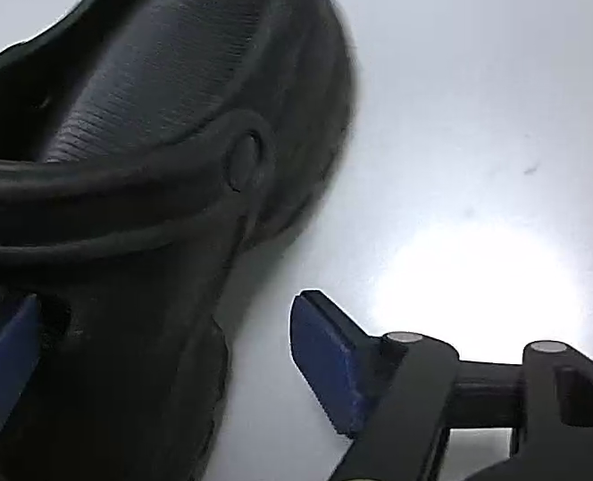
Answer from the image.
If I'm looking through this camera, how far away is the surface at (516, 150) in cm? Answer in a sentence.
The surface at (516, 150) sits about 22.5 cm away.
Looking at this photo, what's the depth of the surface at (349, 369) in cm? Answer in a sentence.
The camera is 11.8 cm from the surface at (349, 369).
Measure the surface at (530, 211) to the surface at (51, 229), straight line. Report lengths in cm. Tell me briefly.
~15.9 cm
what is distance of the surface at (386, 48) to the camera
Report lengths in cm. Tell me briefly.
Somewhere near 24.9 cm.
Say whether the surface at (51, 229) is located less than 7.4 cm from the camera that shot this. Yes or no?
no
